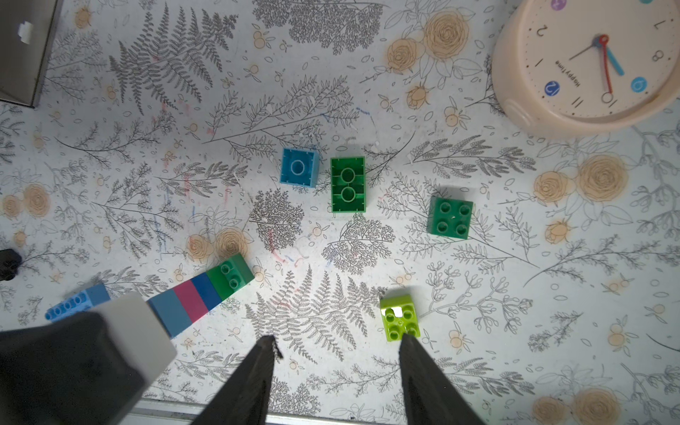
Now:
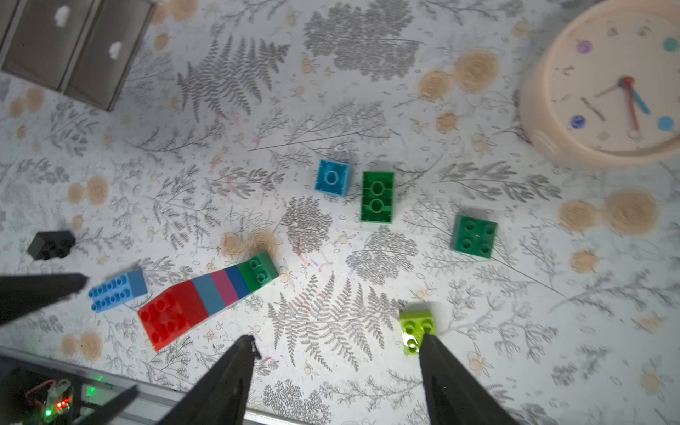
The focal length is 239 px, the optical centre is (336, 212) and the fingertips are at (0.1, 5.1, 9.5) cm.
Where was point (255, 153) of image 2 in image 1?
[212, 145]
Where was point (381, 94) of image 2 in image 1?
[345, 68]
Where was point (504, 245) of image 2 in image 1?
[480, 223]
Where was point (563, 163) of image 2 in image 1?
[537, 133]
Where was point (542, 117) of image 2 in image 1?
[515, 85]
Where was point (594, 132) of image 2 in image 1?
[568, 99]
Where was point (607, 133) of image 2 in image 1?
[580, 98]
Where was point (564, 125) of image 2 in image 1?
[537, 93]
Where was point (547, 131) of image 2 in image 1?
[521, 100]
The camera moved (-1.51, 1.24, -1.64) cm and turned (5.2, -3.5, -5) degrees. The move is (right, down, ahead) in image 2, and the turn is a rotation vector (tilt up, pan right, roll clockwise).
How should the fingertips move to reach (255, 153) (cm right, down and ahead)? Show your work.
In image 1: (212, 145)
Lens distortion: small
With the camera's turn undone = (212, 145) rotated by (-5.2, 3.5, 5) degrees = (237, 160)
Shift in x = 237 - 255 = -18 px
Pixels from centre = 237 - 336 = -99 px
Depth = (focal length * move right - pixels from centre * move ahead) / shift = (239 * (-1.51) - (-99) * (-1.64)) / (-18) = (-360.89 - 162.36) / (-18) = -523.25 / (-18) = 29.1 cm
Right of the camera: about -9.8 cm
Down from the camera: about -6.7 cm
From the fingertips = (right, down, depth) - fingertips = (-9.8, -6.7, 29.1) - (0.1, 5.1, 9.5) = (-9.9, -11.8, 19.6) cm
Would the fingertips close on that exact spot? no
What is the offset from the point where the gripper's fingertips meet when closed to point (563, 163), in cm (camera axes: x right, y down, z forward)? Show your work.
In image 1: (537, 133)
Lens distortion: small
With the camera's turn undone = (537, 133) rotated by (-5.2, 3.5, 5) degrees = (564, 172)
Shift in y = 172 - 163 = 9 px, too small to triangulate
Estimated depth: about 21.6 cm
Right of the camera: about 20.6 cm
Down from the camera: about -4.1 cm
From the fingertips = (right, down, depth) - fingertips = (20.6, -4.1, 21.6) - (0.1, 5.1, 9.5) = (20.5, -9.2, 12.1) cm
Would the fingertips close on that exact spot? no
